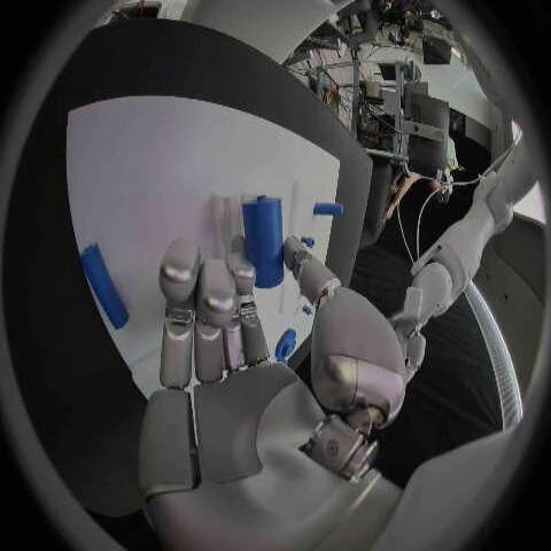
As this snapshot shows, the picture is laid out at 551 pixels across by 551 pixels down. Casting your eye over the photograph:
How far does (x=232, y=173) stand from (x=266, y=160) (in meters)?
0.04

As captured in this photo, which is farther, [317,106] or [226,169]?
[317,106]

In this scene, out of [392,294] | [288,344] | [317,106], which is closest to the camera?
[317,106]

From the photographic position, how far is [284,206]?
18.6 cm

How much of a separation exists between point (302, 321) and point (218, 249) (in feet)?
0.91

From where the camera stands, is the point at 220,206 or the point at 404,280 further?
the point at 404,280

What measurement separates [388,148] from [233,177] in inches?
61.96

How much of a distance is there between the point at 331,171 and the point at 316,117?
0.09 metres

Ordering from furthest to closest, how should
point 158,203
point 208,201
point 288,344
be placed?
point 288,344
point 208,201
point 158,203

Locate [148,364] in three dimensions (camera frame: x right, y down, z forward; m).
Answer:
(-0.126, 0.074, 0.118)

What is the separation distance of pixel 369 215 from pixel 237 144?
1468 mm

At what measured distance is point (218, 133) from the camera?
0.10 metres

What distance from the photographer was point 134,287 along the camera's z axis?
0.09 metres

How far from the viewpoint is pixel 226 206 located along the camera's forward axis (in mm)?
134

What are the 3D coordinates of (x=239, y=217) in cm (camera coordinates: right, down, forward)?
(-3.2, -4.5, 14.7)

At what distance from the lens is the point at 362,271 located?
1.86m

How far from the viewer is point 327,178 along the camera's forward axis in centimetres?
25.1

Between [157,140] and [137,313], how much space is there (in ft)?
0.37

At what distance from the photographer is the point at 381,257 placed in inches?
89.51

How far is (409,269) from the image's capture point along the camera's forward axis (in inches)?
79.93

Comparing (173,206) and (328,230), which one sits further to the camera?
(328,230)

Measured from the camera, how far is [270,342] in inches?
10.79

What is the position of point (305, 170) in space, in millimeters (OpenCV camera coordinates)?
(49, -120, 199)
